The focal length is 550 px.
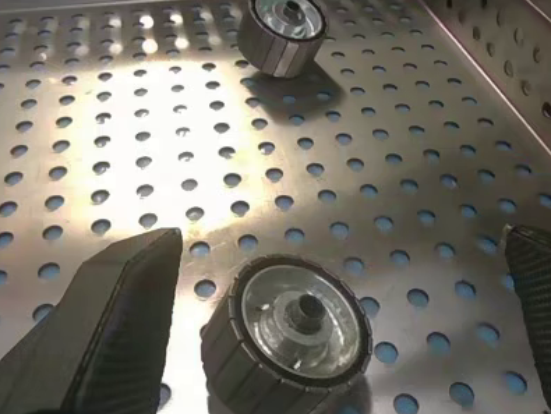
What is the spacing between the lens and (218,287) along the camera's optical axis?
0.162 meters

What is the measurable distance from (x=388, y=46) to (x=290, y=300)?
0.169 metres

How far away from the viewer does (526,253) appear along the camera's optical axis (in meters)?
0.099

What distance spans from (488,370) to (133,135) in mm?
146

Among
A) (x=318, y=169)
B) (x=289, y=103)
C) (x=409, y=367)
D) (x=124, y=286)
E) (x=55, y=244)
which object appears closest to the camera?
(x=124, y=286)

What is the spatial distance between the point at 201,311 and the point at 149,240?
0.065 meters

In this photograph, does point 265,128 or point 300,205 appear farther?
point 265,128

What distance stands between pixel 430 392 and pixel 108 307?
0.322 feet

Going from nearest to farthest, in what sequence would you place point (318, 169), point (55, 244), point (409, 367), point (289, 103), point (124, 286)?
point (124, 286)
point (409, 367)
point (55, 244)
point (318, 169)
point (289, 103)

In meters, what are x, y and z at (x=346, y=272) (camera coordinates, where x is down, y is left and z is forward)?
(0.020, -0.021, 0.166)

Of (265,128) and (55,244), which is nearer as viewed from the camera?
(55,244)

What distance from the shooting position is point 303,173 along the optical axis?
0.196m

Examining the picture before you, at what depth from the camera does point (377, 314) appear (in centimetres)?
15.6

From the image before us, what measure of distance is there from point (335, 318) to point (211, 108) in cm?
12.2

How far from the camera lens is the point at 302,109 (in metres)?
0.221

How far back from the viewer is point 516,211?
0.185 meters

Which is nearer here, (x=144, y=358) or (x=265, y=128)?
(x=144, y=358)

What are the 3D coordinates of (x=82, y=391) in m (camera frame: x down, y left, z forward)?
(0.021, 0.021, 0.061)

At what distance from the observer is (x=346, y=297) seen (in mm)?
133

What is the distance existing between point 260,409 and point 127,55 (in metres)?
0.181

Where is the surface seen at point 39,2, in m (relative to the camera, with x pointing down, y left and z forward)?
(-0.103, 0.119, 0.272)

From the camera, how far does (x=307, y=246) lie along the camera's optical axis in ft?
0.568

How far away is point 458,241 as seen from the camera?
175 mm
